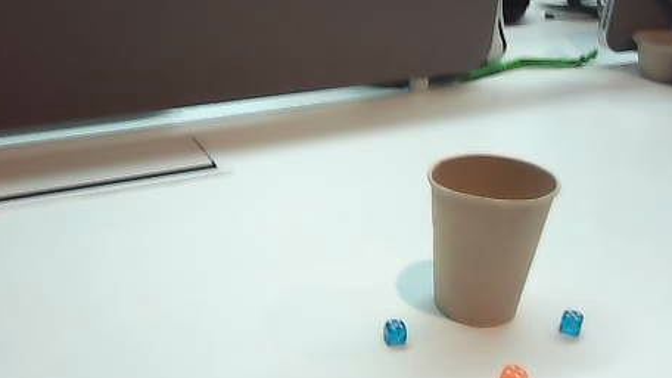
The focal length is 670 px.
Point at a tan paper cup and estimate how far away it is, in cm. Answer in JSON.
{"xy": [492, 201], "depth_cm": 37.6}
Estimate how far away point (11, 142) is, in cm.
70.3
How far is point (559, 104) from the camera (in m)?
0.822
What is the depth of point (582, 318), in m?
0.411
